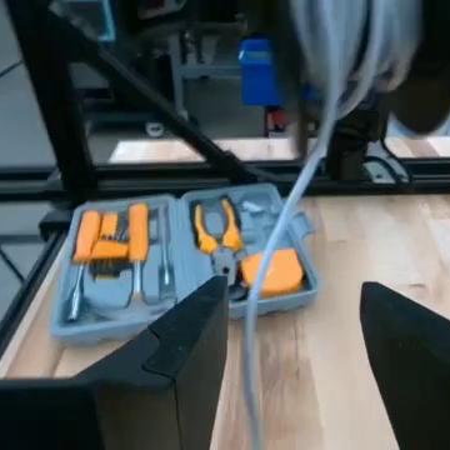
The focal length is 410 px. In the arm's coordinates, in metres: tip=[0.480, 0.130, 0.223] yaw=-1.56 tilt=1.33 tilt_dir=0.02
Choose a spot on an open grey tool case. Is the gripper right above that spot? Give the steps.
Open grey tool case: pixel (184, 255)
Going straight down, the gripper lands: below the image
Gap right in the image ~ -0.097 m
Gap up in the image ~ 0.254 m
Image right, in the arm's axes = (cos(yaw), sin(yaw)) = (cos(-1.56), sin(-1.56)) = (0.011, -1.000)
Image up, in the arm's axes = (-sin(yaw), cos(yaw)) = (1.000, 0.011)
Move = gap right * image right + gap up * image up = -0.097 * (0.011, -1.000) + 0.254 * (1.000, 0.011) = (0.253, 0.100) m
Goal = tip + move = (0.480, 0.130) + (0.253, 0.100) = (0.733, 0.230) m
Distance to move = sqrt(0.253**2 + 0.100**2) = 0.272 m
Lined up (within 0.02 m)? 0.272 >= 0.02, so no
